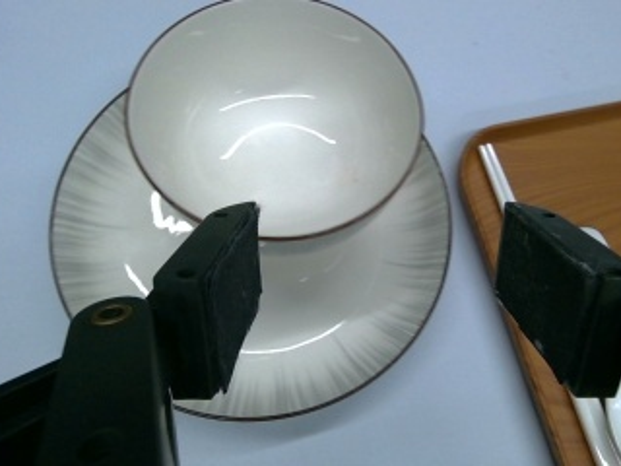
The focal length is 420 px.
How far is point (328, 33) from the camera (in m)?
0.19
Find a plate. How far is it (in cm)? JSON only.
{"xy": [352, 280], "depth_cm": 21.7}
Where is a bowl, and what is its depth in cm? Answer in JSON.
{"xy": [226, 82], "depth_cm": 20.0}
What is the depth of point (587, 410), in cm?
21.0
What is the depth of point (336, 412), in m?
0.20
